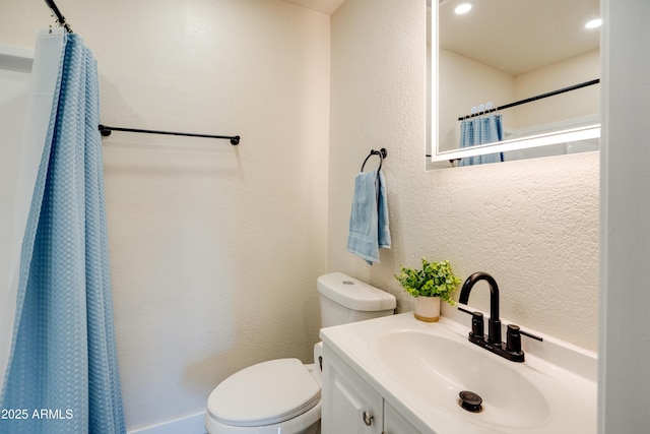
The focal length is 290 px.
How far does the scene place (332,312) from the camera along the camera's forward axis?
1.38 metres

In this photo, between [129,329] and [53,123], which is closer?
[53,123]

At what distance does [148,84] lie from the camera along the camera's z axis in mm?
1456

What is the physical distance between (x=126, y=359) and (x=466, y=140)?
5.96 ft

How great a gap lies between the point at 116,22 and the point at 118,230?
100cm

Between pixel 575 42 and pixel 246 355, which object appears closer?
pixel 575 42

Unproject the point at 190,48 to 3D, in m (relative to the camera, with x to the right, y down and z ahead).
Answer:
(-0.72, -0.90, 1.53)

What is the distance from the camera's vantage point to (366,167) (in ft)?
4.96

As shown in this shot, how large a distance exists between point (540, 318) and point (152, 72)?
190 centimetres

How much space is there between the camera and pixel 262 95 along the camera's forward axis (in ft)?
5.55

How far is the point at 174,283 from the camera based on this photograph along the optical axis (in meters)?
1.52

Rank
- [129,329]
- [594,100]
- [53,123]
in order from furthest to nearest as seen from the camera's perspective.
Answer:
1. [129,329]
2. [53,123]
3. [594,100]

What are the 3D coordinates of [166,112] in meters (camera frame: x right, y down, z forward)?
(-0.82, -0.54, 1.49)

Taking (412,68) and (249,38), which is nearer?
(412,68)

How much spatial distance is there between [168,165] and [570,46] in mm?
1652

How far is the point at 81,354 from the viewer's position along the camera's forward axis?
97 centimetres

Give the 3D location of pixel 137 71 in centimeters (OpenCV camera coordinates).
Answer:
(-93, -72, 143)

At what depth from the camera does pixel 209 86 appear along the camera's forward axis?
5.16ft

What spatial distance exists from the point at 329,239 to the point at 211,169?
0.81m

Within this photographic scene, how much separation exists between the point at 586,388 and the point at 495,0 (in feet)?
3.67

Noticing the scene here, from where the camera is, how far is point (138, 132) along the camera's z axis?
143 cm

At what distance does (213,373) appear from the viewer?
160cm

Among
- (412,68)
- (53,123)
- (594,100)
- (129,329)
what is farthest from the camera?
(129,329)
